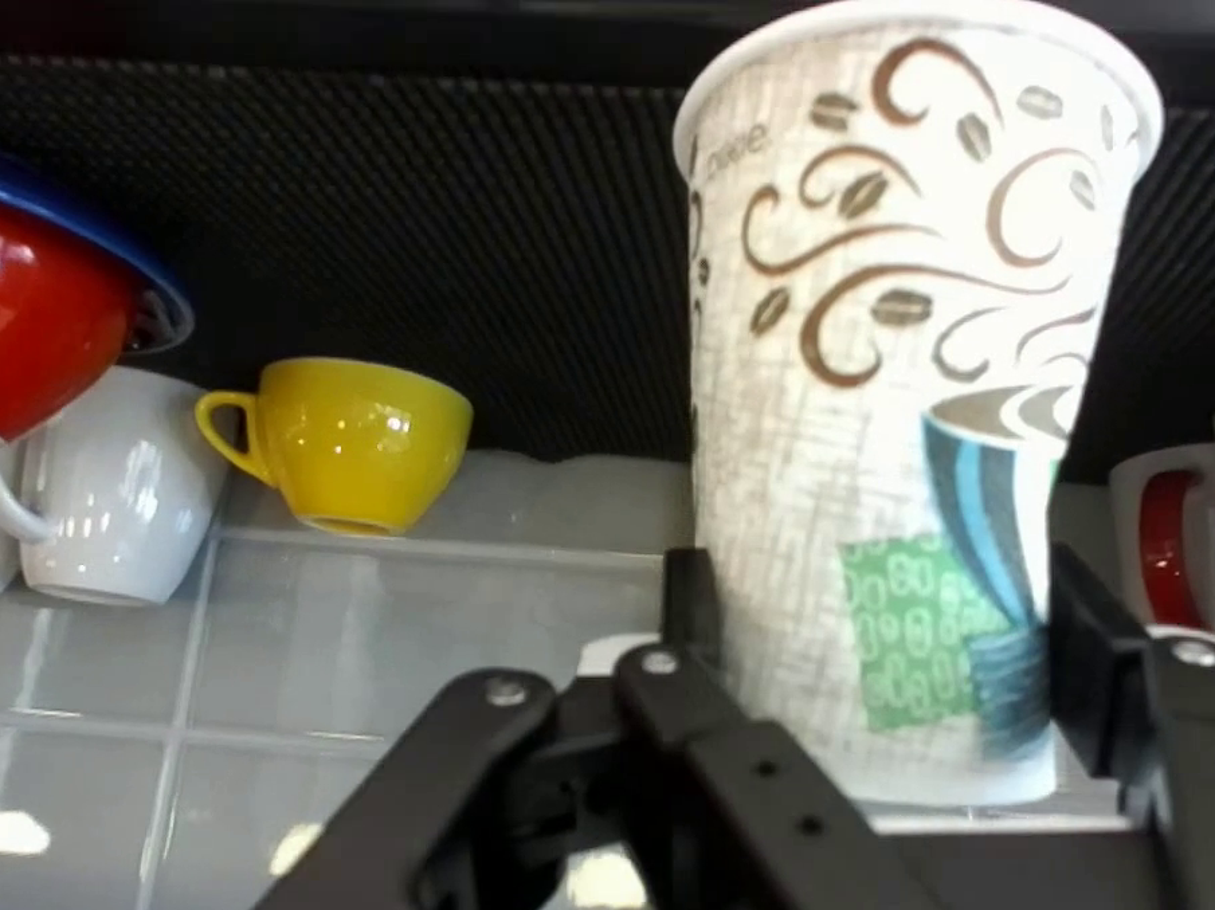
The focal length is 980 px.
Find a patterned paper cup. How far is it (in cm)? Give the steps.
Location: (914, 138)
Opposite edges: (692, 358), (1073, 420)
Apparent size = √((1073 - 692)² + (420 - 358)²) = 386 px
Real size ≈ 5.9 cm
Depth = focal length · real size / apparent size = 980 · 5.9 / 386 = 15.0 cm
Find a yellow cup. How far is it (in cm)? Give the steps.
Location: (359, 427)
Opposite edges: (196, 416), (455, 468)
Apparent size = √((455 - 196)² + (468 - 416)²) = 264 px
Real size ≈ 11.5 cm
Depth = focal length · real size / apparent size = 980 · 11.5 / 264 = 42.7 cm
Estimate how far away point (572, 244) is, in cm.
29.2
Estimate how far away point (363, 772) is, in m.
0.511
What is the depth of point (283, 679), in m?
0.520
